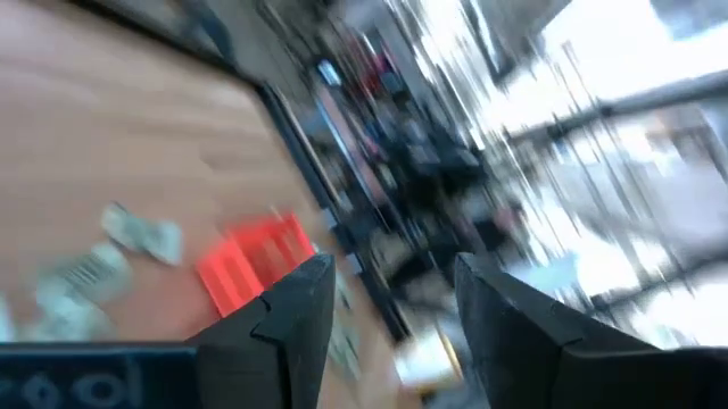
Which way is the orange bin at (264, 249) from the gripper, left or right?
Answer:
Left.
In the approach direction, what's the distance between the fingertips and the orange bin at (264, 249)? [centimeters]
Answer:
30.8cm.
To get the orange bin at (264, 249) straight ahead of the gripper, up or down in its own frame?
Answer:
Down.
